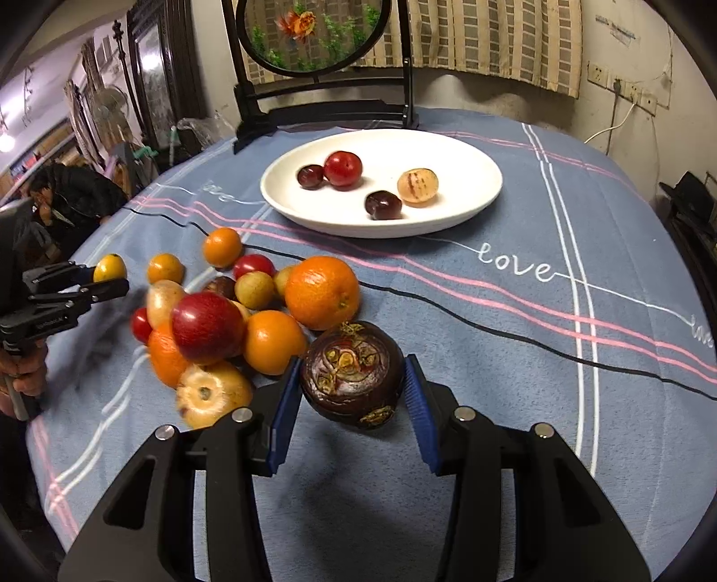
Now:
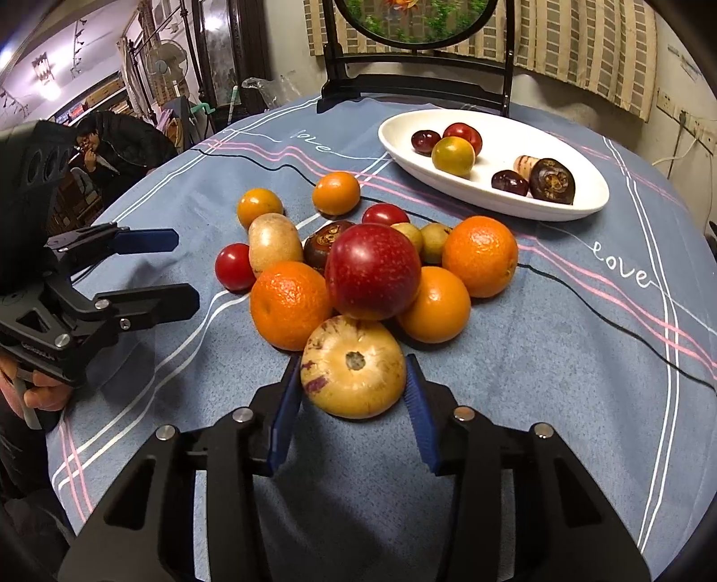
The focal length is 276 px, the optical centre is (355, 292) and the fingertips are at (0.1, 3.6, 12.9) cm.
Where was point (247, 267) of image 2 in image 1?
[148, 326]
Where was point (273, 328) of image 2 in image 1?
[161, 373]
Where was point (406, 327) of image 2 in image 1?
[249, 364]
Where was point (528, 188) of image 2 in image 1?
[402, 205]
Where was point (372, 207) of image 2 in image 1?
[243, 258]
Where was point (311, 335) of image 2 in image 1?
[180, 376]
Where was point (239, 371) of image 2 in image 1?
[151, 408]
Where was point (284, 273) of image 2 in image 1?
[162, 332]
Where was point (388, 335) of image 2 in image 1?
[233, 372]
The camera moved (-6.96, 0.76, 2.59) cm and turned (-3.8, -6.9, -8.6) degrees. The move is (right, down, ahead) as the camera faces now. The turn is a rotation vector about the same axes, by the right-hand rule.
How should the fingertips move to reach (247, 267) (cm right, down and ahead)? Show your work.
Match in image 1: (148, 326)
Lens distortion: too large to triangulate
Estimated depth ≈ 15.9 cm
Right of the camera ≈ -6.6 cm
Down from the camera ≈ -1.6 cm
Offset = (right, down, depth) - fingertips = (-6.6, -1.6, 15.9) - (0.1, 3.6, 12.9) = (-6.7, -5.2, 3.0) cm
Between the fingers? no
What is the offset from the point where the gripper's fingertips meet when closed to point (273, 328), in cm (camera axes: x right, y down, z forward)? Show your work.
Match in image 1: (161, 373)
Lens distortion: too large to triangulate
Estimated depth ≈ 12.5 cm
Right of the camera = (x - centre x) · depth / focal length = (273 - 355) · 12.5 / 276 = -3.7 cm
Down from the camera = (y - centre y) · depth / focal length = (328 - 292) · 12.5 / 276 = 1.6 cm
Offset = (right, down, depth) - fingertips = (-3.7, 1.6, 12.5) - (0.1, 3.6, 12.9) = (-3.8, -2.0, -0.4) cm
Between the fingers? no
